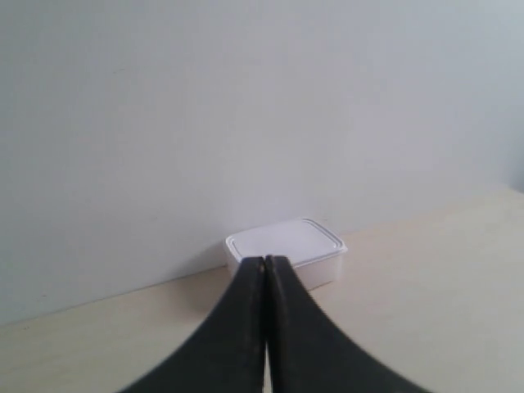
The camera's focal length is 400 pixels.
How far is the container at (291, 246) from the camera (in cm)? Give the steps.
Real size ~ 19.6 cm
Edge pixels: (226, 239), (342, 260)
Size in pixels = sqrt((342 - 226)**2 + (260 - 239)**2) = 118 px
Depth = focal length * real size / size in pixels = 400 * 19.6 / 118 = 66.4 cm
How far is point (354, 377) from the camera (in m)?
0.061
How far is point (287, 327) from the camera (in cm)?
7.9
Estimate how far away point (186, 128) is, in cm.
59.5
